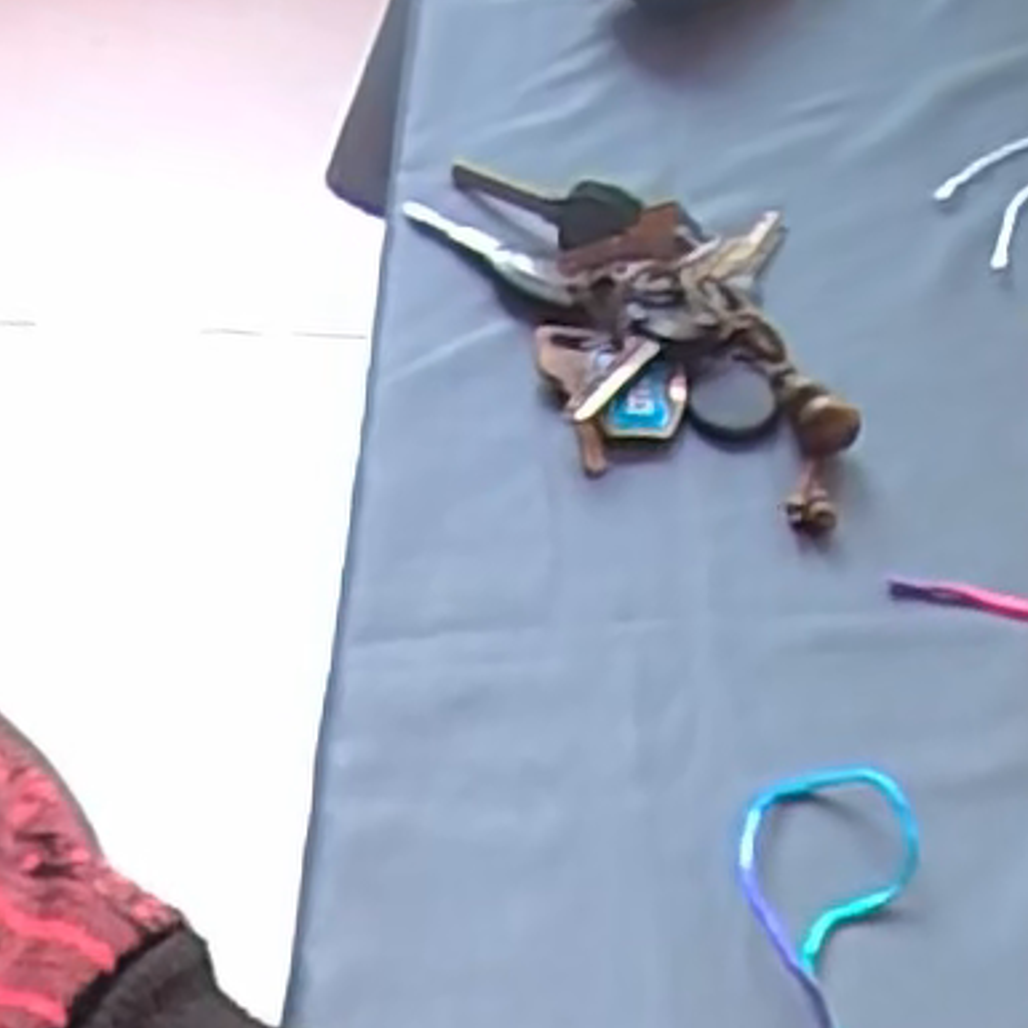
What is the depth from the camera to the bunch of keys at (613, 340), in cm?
50.7
